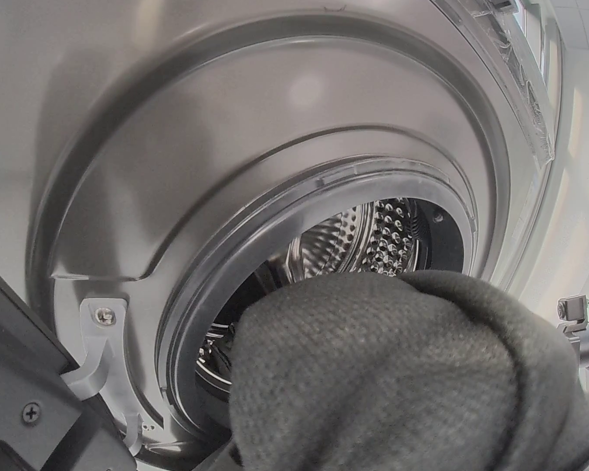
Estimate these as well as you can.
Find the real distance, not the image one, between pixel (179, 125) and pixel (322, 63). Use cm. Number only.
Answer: 6.2
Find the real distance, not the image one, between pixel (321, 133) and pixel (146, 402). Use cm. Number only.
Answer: 18.8
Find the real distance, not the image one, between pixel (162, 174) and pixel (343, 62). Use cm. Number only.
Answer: 8.7
